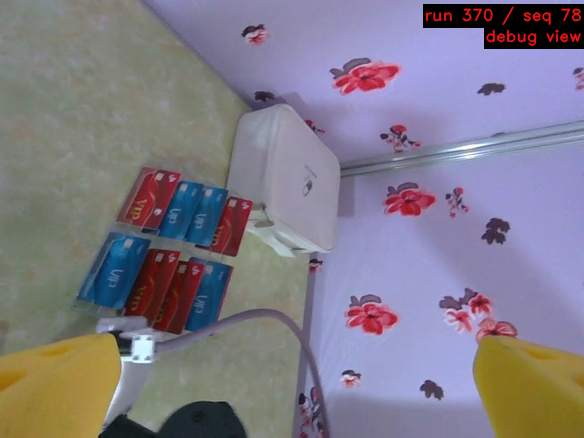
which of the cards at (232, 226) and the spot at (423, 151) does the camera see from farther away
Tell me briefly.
The spot at (423, 151), it's more distant.
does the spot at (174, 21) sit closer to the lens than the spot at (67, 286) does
No.
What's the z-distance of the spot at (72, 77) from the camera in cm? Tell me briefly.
Somewhere near 41.1cm.
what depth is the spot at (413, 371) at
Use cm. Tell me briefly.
Roughly 71.7cm from the viewpoint.
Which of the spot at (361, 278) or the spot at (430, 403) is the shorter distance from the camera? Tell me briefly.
The spot at (430, 403).
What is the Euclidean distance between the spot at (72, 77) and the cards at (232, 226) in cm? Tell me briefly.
They're about 25.5cm apart.
